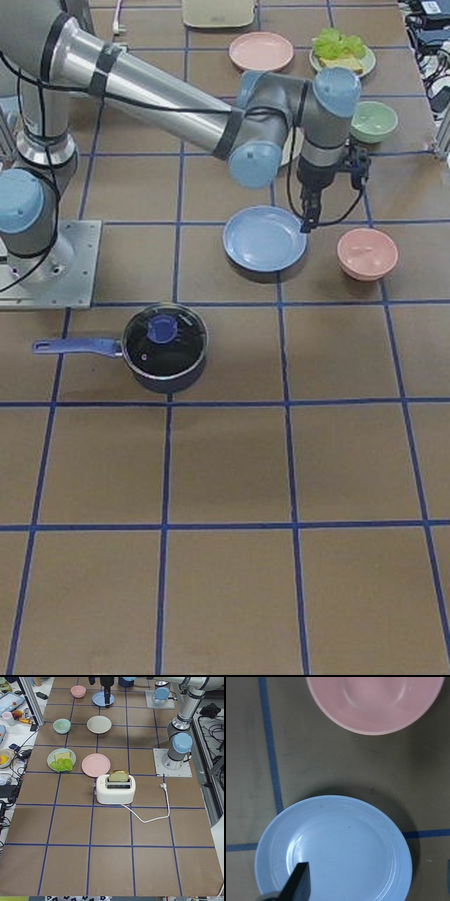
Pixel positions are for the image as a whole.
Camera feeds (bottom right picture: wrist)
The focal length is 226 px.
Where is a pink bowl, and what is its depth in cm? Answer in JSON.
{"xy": [374, 697], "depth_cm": 27.0}
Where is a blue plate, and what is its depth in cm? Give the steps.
Position in the image: (334, 848)
Edge pixels: (257, 848), (409, 848)
Apparent size = 409 - 257 = 152 px
Actual size ≈ 19.1 cm
Depth = focal length × actual size / apparent size = 226 × 19.1 / 152 = 28.4 cm
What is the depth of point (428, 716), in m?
0.278
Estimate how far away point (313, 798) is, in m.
0.276
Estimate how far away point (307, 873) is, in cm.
13.8
